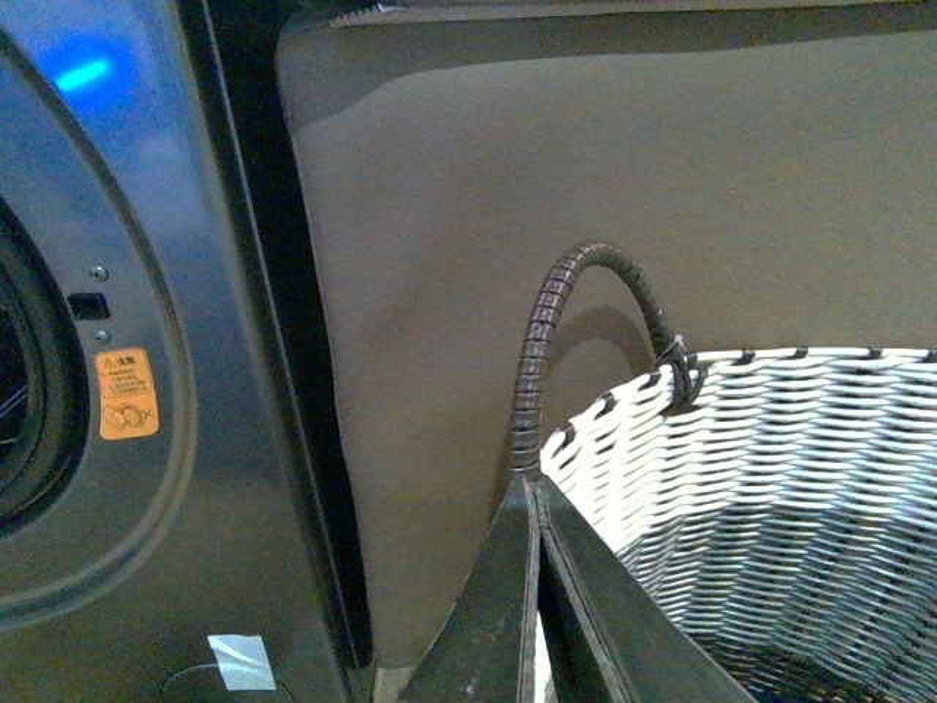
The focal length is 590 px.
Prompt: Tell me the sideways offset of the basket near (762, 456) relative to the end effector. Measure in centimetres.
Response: Right by 16.5 centimeters

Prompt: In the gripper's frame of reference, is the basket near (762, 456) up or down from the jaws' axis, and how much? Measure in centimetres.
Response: Down by 15.2 centimeters

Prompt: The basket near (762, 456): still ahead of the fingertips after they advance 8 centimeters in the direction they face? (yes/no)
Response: Yes

